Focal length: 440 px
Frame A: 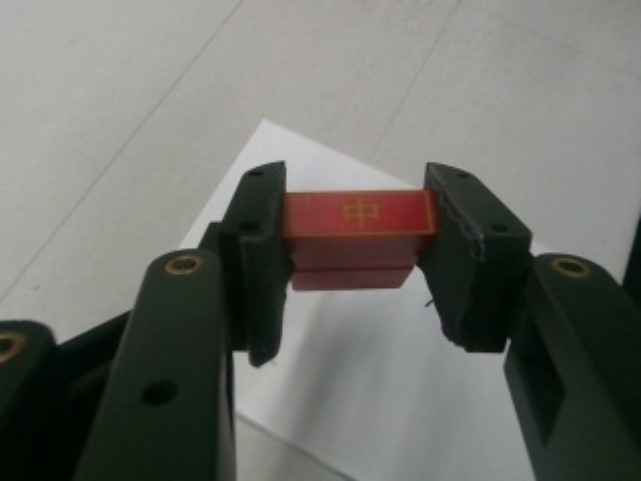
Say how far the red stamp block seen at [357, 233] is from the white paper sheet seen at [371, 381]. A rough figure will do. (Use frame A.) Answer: Approximately 71 mm
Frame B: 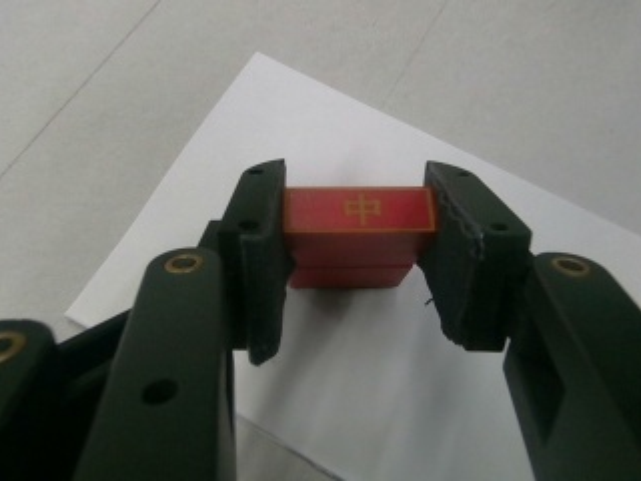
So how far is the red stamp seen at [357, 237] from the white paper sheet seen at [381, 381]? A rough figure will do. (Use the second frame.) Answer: Approximately 47 mm
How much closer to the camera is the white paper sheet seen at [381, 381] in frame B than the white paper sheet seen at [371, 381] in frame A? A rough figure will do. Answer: 28 mm
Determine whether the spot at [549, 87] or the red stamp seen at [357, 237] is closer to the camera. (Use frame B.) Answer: The red stamp seen at [357, 237]
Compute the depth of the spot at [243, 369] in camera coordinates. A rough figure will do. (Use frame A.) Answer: Approximately 149 mm
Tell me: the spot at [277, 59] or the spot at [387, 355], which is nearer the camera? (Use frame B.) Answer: The spot at [387, 355]
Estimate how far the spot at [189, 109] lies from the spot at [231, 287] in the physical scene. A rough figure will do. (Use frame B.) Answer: Approximately 86 mm
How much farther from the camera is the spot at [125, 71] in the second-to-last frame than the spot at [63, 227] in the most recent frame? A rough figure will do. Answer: 61 mm
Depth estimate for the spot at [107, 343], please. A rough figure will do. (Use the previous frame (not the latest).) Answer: Approximately 75 mm
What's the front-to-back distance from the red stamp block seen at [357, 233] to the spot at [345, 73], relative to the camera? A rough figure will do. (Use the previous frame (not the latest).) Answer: Approximately 96 mm
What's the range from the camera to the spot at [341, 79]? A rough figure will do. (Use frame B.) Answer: Approximately 152 mm
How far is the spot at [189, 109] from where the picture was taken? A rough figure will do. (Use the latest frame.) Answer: Approximately 146 mm
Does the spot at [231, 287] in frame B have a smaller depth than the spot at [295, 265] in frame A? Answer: Yes
